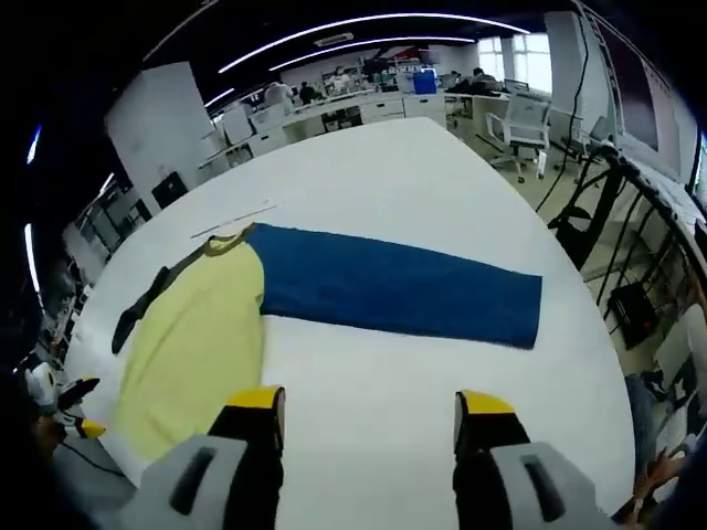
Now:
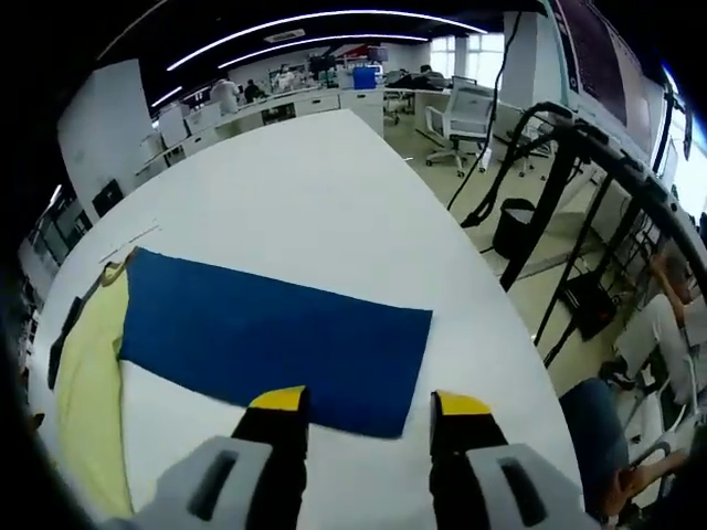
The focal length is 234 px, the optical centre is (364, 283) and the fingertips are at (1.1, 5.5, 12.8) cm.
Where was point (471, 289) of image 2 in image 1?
[555, 274]
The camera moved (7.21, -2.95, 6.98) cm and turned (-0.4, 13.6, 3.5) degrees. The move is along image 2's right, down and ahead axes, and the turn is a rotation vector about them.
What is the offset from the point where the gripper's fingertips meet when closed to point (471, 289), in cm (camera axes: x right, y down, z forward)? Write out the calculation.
Match in image 1: (555, 274)
Lens distortion: too large to triangulate
Depth ≈ 18.2 cm
Right of the camera ≈ 9.0 cm
Down from the camera ≈ 0.5 cm
Offset = (right, down, depth) - fingertips = (9.0, 0.5, 18.2) - (1.1, 5.5, 12.8) = (7.9, -5.0, 5.4) cm
Between the fingers? no
